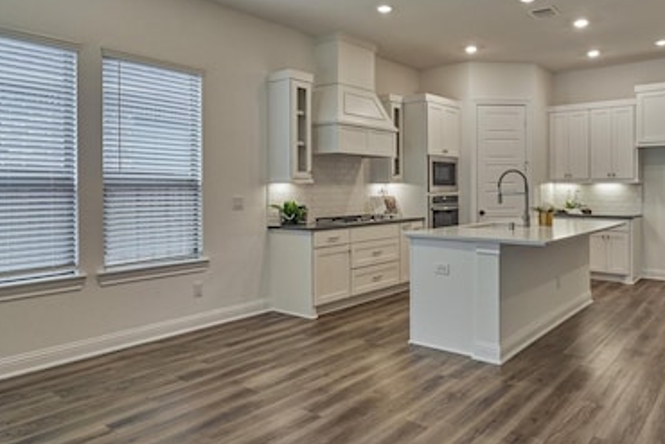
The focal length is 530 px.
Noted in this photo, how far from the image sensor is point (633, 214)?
22.8ft

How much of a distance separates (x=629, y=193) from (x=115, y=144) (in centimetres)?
658

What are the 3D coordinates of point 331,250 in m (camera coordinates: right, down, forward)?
(0.01, 0.28, 5.37)

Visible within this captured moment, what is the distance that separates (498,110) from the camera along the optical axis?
7127 mm

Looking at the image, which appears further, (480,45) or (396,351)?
(480,45)

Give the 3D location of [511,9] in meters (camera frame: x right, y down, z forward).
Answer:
(1.78, -2.11, 4.96)

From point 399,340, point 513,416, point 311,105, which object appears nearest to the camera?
point 513,416

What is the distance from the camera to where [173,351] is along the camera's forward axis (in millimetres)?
4367

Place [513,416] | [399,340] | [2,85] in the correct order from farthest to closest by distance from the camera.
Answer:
[399,340] > [2,85] > [513,416]

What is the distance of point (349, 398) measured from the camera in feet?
10.9

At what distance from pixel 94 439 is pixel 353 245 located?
3174 mm

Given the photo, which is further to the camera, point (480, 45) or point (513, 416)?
point (480, 45)

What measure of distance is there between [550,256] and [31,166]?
13.8ft

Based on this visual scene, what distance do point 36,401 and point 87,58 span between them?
247 cm

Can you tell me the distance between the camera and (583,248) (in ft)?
17.5

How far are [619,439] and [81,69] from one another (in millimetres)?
4358

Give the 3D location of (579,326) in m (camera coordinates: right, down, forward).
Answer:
(2.27, 0.95, 4.70)

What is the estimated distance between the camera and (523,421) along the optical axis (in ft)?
9.55

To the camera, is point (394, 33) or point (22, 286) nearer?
point (22, 286)

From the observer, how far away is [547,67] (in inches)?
290

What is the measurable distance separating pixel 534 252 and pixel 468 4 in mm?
2453

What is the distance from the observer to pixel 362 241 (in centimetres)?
572

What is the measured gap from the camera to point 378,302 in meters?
5.96
